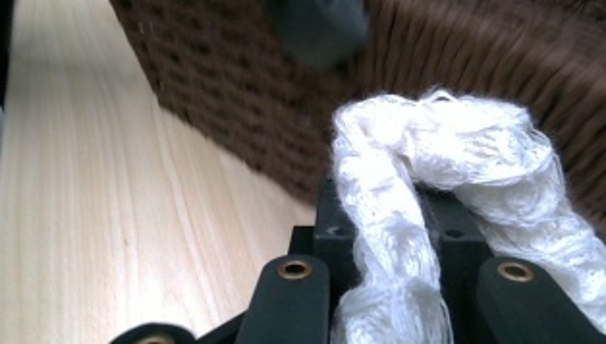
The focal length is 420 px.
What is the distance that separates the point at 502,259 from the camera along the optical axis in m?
0.069

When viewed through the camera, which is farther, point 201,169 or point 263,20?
point 201,169

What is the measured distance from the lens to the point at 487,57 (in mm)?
80

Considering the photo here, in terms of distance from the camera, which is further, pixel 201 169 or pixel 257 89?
pixel 201 169

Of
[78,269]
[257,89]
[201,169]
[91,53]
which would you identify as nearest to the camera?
[257,89]

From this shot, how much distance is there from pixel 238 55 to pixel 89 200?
11.2 cm

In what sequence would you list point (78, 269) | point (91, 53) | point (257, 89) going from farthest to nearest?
point (91, 53), point (78, 269), point (257, 89)

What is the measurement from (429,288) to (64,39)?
12.42 inches

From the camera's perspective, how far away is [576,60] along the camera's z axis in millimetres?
73

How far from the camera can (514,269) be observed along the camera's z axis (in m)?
0.068

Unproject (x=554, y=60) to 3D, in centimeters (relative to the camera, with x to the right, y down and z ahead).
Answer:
(4.7, -2.1, 7.3)

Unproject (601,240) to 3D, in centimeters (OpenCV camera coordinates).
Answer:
(5.5, 1.3, 7.3)

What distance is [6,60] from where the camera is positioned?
0.946 feet

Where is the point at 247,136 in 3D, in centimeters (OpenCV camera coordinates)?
(-2.5, -1.6, 19.6)

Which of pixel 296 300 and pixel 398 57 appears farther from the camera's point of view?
pixel 398 57

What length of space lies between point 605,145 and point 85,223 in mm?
206

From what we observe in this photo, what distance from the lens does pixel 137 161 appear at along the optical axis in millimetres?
227

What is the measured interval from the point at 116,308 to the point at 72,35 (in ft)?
0.700

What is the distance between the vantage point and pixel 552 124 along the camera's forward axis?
79 millimetres

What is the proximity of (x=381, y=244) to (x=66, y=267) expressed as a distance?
16.7 cm

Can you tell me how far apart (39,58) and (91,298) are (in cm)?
18.5

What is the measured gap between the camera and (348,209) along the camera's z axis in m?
0.082

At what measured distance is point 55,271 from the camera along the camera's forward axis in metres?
0.189
